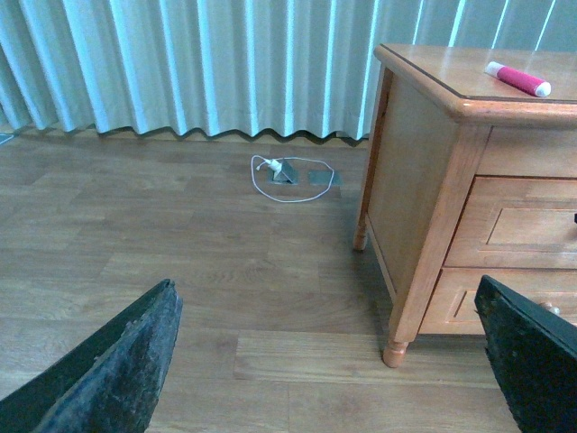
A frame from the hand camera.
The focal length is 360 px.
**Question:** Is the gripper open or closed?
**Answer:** Open

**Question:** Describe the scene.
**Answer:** A wooden cabinet with drawers stands on the right of a room with a grey-brown plank floor, and a pink and white tube-like object lies on top of it. Pale blue pleated curtains hang across the back, with a white cable on the floor in front of them. Two dark gripper fingers reach in from the lower corners.

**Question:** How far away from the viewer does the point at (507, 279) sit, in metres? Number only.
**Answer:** 0.538

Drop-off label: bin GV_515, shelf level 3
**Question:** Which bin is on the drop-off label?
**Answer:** The drop-off label says bin GV_515.

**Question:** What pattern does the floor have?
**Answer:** The floor has a wood-grain plank pattern with visible seams between the boards.

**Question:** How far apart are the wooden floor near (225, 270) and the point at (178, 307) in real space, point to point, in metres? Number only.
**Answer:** 0.824

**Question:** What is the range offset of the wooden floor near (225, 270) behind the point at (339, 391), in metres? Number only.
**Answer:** 0.264

